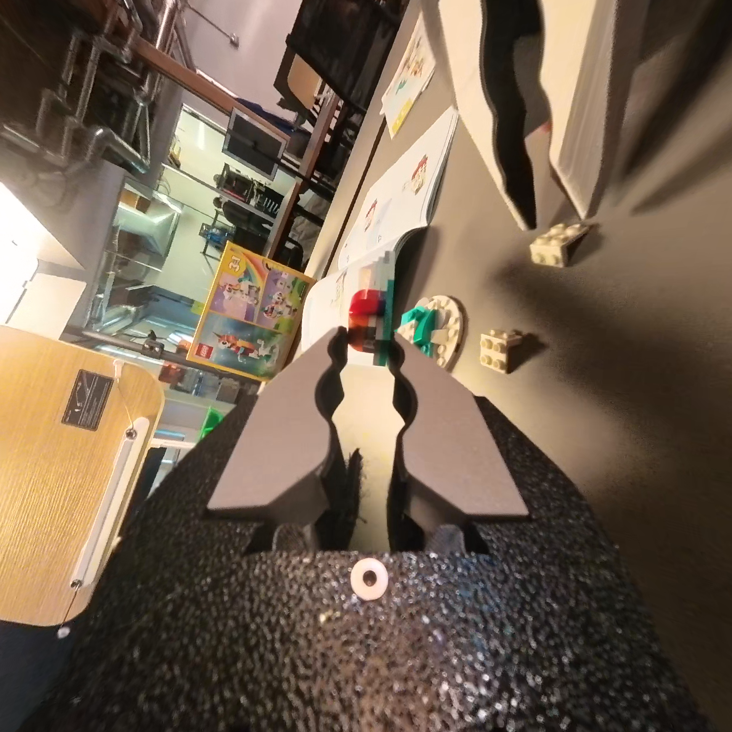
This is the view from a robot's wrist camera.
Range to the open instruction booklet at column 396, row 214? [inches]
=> 12
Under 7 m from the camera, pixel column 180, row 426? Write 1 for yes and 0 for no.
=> 1
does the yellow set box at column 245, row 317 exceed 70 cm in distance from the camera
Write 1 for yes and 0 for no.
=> 0
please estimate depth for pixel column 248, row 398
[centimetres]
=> 9
